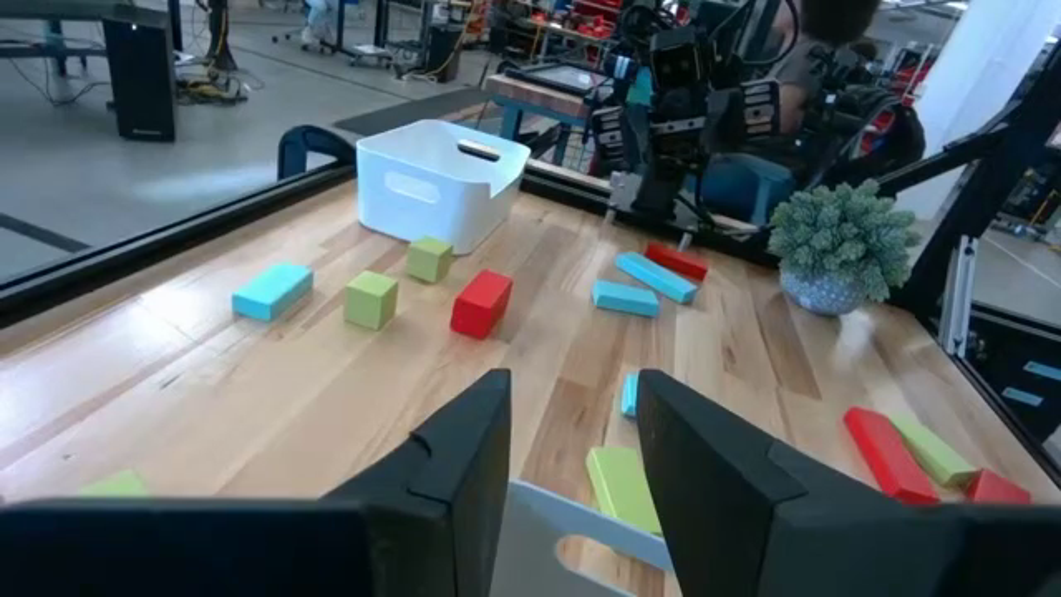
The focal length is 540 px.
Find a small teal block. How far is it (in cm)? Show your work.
Pixel: (271, 292)
Opposite edges: (243, 314), (306, 267)
Size in pixels = √((306 − 243)² + (314 − 267)²) = 79 px
True size ≈ 5.9 cm
Distance from the camera = focal length × true size ÷ size in pixels = 540 × 5.9 ÷ 79 = 40.3 cm
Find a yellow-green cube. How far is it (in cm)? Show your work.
Pixel: (370, 289)
Opposite edges: (368, 327), (374, 272)
Size in pixels = √((374 − 368)² + (327 − 272)²) = 55 px
True size ≈ 4.0 cm
Distance from the camera = focal length × true size ÷ size in pixels = 540 × 4.0 ÷ 55 = 39.3 cm
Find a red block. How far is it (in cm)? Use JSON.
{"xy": [901, 478], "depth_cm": 35.4}
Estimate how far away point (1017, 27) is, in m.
2.12
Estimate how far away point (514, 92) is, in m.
1.67
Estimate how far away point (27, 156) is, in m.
2.45
